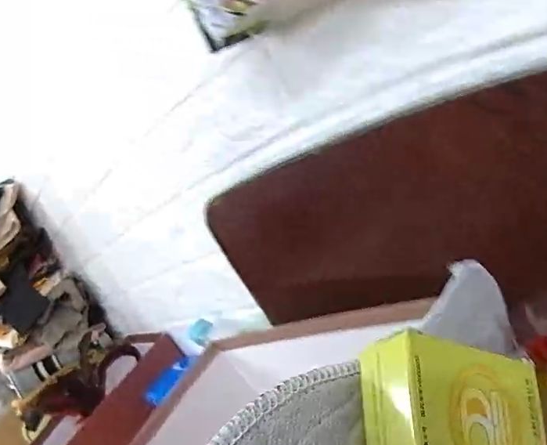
What's the camera depth reading for the yellow box at (450, 432)? 4.3 inches.
From where this photo was taken, how far away is the surface at (355, 325)? 14.0 inches.
distance from the yellow box at (450, 432) to the surface at (448, 11)? 8.7 inches.
